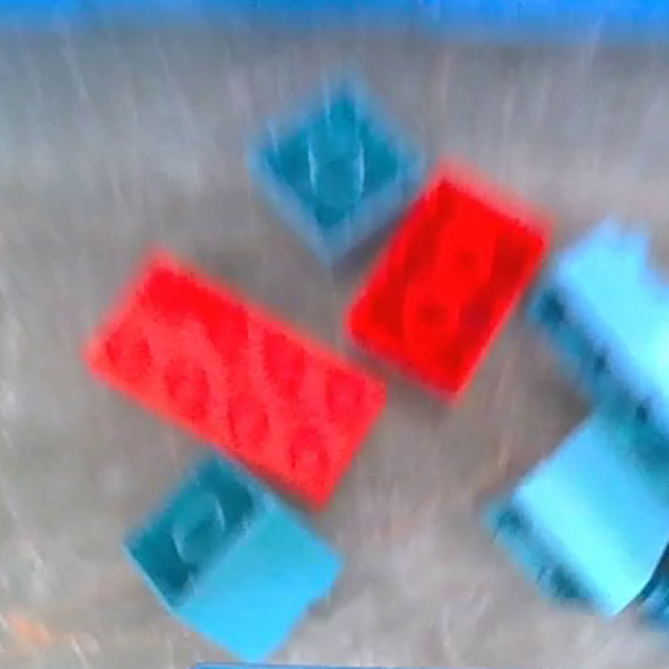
Is the breadth of the blue brick at (227, 555) smaller than 8 centimetres?

Yep.

